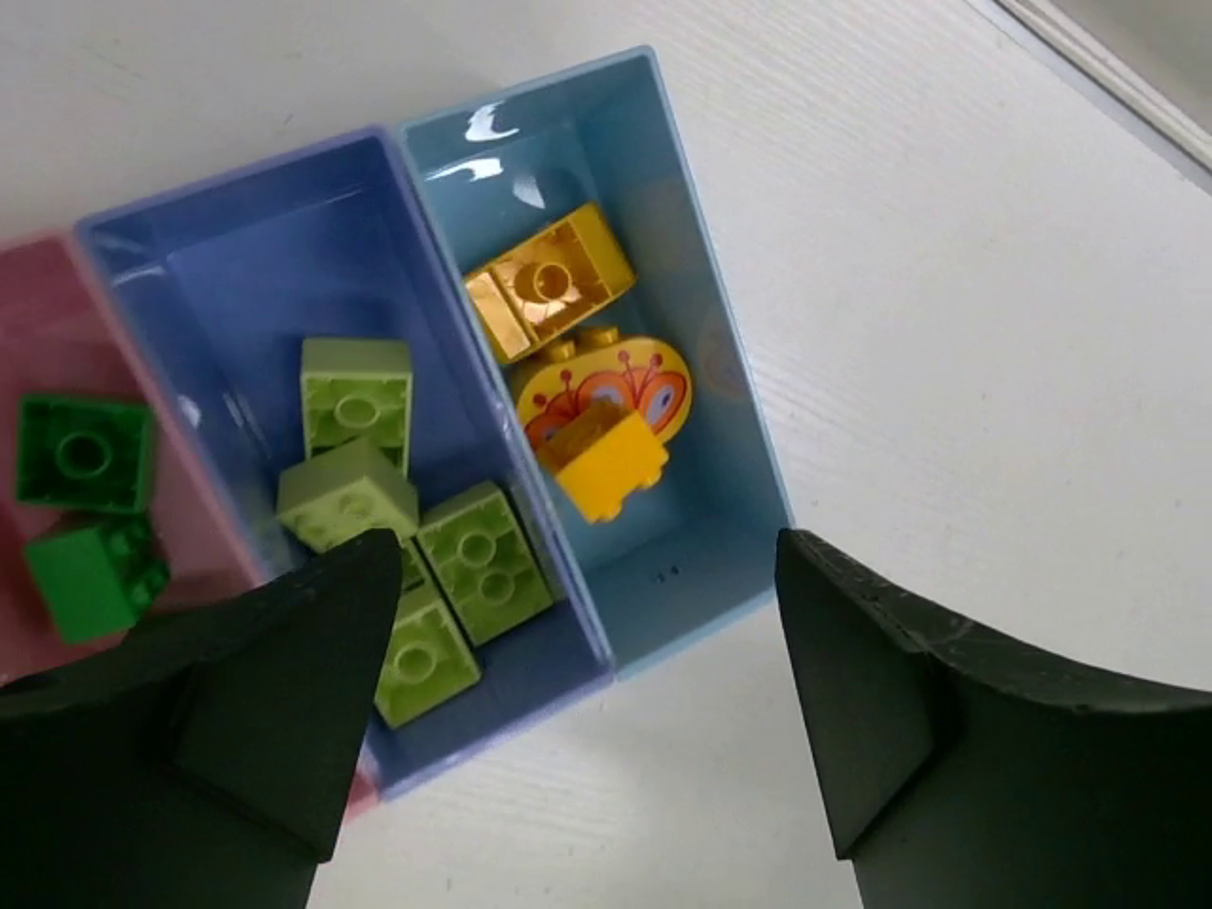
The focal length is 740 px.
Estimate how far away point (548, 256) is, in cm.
25.1
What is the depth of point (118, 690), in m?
0.071
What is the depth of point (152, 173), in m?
0.226
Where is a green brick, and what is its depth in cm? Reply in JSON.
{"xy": [86, 449], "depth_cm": 21.2}
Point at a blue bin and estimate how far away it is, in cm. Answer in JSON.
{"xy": [506, 161], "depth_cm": 25.6}
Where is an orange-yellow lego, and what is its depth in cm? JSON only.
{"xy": [608, 455], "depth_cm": 22.0}
